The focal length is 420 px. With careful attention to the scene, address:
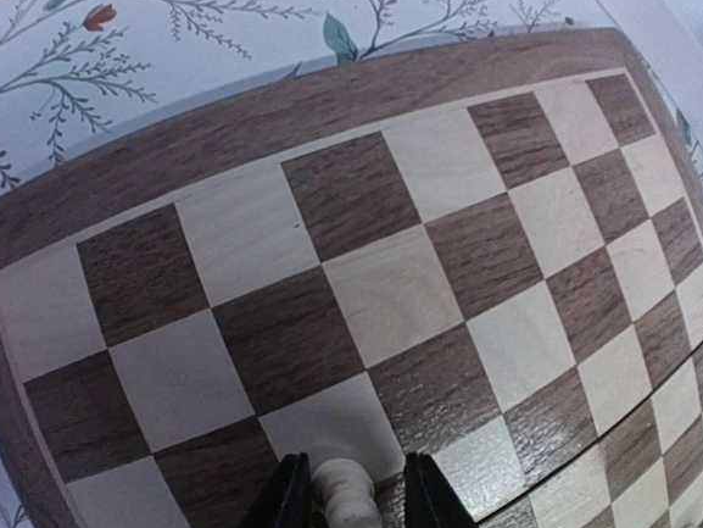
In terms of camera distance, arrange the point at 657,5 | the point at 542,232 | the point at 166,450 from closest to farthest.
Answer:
the point at 166,450, the point at 542,232, the point at 657,5

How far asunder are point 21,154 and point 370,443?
6.16 inches

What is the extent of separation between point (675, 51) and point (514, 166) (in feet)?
0.518

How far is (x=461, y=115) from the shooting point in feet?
0.398

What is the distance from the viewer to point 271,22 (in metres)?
0.142

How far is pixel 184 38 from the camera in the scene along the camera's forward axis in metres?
0.135

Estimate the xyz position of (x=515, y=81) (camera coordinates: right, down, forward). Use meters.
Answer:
(0.057, -0.064, 0.128)

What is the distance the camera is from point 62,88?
124 millimetres

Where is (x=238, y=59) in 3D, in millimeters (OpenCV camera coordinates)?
(-42, -76, 137)

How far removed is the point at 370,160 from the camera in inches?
4.48

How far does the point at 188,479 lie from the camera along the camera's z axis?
0.092 meters

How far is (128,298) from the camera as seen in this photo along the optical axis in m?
0.097

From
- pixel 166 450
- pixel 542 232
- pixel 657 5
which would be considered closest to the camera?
pixel 166 450

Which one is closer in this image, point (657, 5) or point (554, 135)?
point (554, 135)

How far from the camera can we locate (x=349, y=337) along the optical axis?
10.5 cm

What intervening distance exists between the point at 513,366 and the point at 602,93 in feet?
0.375

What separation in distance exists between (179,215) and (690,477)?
8.56 inches

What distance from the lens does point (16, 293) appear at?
3.57 inches

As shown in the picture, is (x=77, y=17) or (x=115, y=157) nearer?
(x=115, y=157)

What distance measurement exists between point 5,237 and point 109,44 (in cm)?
8.7

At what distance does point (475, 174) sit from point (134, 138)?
0.100 metres

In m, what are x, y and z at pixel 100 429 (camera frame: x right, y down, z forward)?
(-0.066, 0.044, 0.090)

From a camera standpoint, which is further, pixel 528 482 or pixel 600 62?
pixel 600 62
